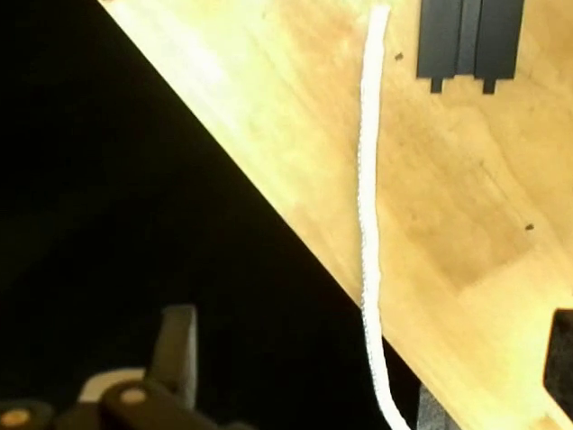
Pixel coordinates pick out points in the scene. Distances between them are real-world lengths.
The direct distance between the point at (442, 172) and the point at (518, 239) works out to 79 millimeters.
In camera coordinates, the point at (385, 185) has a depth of 524 millimeters.
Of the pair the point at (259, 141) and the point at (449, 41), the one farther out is the point at (259, 141).
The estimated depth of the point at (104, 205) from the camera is 559 millimeters.
